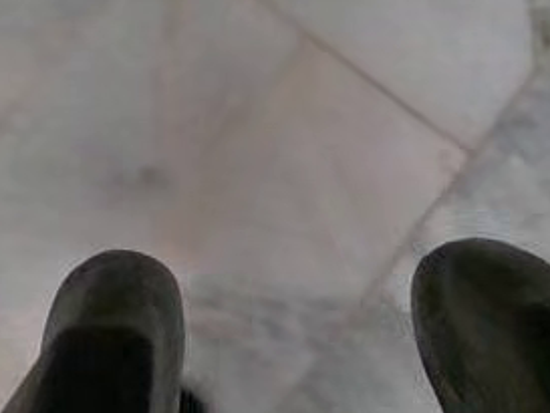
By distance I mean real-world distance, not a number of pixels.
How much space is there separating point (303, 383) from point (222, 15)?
11.81 inches

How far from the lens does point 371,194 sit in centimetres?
65.9

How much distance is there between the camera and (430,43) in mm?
680

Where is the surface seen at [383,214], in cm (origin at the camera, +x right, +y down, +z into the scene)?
(8.4, 0.7, 65.8)

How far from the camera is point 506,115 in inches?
26.82

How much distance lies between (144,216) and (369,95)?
20.5 centimetres

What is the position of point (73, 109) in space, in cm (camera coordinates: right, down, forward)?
(-16.1, -7.6, 63.6)

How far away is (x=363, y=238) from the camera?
0.654 m

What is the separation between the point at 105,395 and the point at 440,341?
0.043 metres

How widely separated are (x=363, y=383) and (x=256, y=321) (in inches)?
3.78

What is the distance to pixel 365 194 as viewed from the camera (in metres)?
0.658

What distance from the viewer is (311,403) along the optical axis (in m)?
0.634

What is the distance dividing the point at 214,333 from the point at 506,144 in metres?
0.280

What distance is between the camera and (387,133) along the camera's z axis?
2.187 ft

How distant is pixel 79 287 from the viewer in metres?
0.091

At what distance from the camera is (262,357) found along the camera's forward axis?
0.634 meters

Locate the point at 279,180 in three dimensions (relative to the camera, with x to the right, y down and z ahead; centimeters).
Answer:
(0.2, -2.0, 65.1)

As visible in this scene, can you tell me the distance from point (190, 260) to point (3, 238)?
148 millimetres
